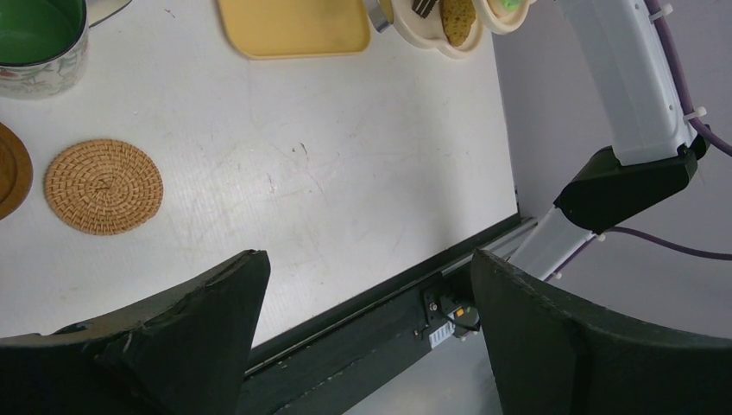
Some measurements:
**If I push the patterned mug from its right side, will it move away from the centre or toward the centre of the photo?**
away from the centre

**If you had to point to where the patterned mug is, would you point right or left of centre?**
left

